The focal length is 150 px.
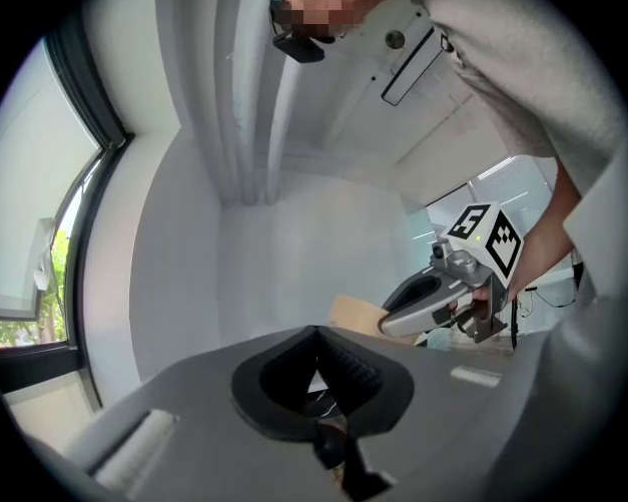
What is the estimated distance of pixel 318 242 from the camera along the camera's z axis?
1.507m

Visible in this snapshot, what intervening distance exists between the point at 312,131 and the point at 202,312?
225.7 centimetres

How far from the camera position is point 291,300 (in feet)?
4.303

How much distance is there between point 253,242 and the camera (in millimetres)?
1330

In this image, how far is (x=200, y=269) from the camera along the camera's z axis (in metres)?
0.850

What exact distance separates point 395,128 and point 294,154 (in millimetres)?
1415

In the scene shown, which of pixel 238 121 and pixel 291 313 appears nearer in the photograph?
pixel 238 121

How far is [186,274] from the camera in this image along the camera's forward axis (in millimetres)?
657

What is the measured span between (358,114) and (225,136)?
1.622m

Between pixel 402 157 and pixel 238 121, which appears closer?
pixel 238 121

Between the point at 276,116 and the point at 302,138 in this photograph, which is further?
the point at 302,138

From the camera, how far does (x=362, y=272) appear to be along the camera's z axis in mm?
1577

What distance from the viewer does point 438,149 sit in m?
1.593

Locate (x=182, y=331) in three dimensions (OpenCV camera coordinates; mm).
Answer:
(-619, 377, 531)

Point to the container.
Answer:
[356,315]

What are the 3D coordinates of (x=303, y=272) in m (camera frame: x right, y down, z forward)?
(-0.093, 0.197, 1.400)

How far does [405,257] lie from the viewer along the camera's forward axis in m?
1.828

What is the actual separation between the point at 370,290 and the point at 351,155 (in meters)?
1.873
